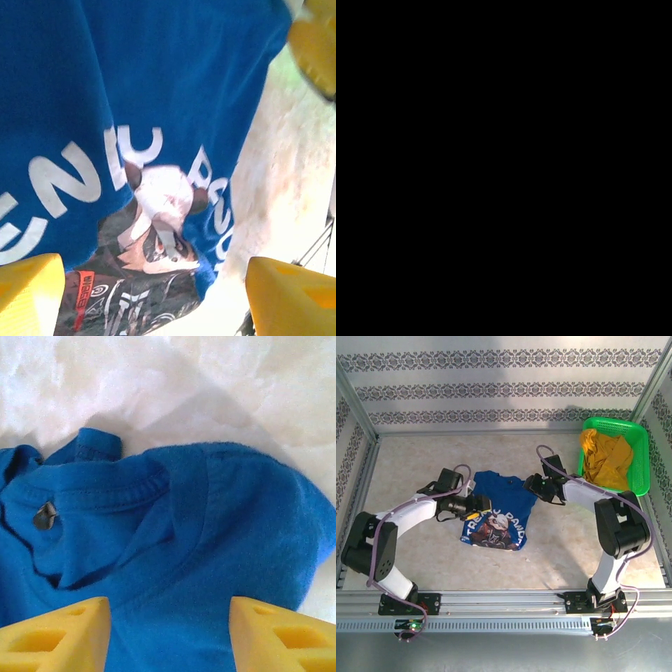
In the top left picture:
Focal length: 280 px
> How far away does the royal-blue cotton t-shirt at pixel (x=72, y=88) sit from the point where this was shot, in cm? Reply in plain English.
About 11.4 cm from the camera.
> Please give the horizontal and the vertical move that line up the jaws with the royal-blue cotton t-shirt at pixel (x=72, y=88). Report lengths in cm. Reply in plain English.
That's 3.4 cm left and 5.1 cm up.
